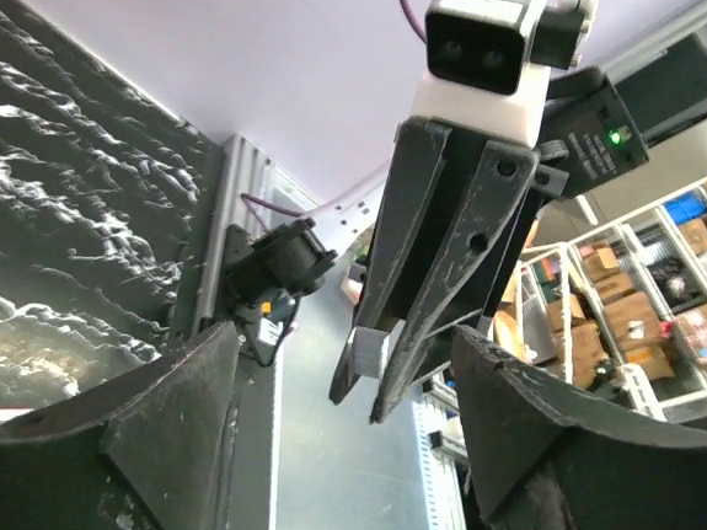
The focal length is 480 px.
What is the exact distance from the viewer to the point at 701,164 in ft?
12.19

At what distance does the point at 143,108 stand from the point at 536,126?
61.0 centimetres

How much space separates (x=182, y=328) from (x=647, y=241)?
4112 mm

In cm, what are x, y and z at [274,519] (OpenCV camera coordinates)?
(-8.7, 28.3, 52.3)

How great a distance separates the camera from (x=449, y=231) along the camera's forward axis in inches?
7.91

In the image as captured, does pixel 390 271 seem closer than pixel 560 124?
Yes

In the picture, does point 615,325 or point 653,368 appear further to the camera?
point 615,325

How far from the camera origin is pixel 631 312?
3603 millimetres

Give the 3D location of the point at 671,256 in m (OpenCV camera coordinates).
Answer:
(2.408, -0.064, 3.630)

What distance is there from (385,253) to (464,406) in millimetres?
88

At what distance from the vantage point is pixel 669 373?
10.941 feet

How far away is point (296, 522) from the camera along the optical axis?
0.55 m

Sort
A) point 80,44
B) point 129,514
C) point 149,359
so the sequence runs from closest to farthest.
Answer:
point 129,514, point 149,359, point 80,44

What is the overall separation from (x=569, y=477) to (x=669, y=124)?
3.403ft

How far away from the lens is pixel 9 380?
0.38 metres

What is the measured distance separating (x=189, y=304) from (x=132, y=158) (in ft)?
0.68

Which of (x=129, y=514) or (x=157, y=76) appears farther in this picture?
(x=157, y=76)

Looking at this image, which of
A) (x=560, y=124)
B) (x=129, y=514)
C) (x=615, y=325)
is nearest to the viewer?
(x=129, y=514)

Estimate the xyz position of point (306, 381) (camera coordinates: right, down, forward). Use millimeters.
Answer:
(-67, 166, 678)

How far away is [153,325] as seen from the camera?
519 mm

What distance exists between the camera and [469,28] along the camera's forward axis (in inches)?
7.56

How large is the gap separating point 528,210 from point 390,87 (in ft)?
2.03

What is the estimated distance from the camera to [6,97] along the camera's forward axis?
502mm
